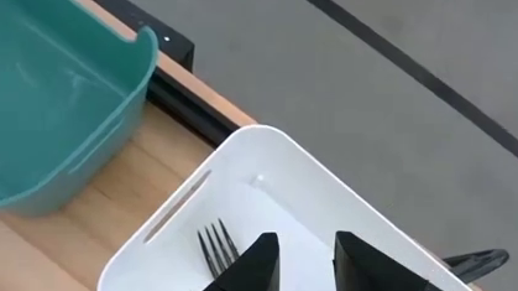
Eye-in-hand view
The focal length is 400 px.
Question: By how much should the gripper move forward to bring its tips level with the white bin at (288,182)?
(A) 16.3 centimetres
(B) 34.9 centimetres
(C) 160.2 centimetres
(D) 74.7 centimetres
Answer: (A) 16.3 centimetres

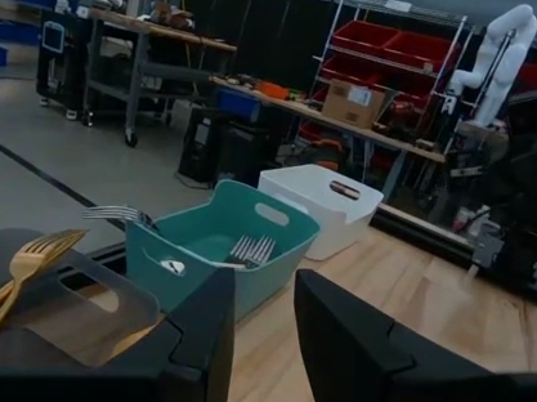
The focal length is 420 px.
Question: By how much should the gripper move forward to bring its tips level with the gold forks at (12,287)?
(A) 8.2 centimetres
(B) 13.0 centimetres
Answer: (B) 13.0 centimetres

